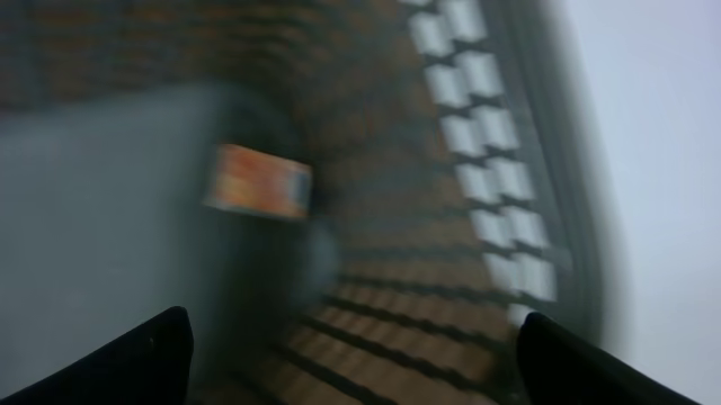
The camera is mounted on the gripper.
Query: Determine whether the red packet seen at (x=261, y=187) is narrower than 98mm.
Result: yes
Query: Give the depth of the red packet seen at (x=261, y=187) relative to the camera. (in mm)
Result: 317mm, roughly.
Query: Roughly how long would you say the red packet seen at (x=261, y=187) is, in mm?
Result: About 83mm, I think.
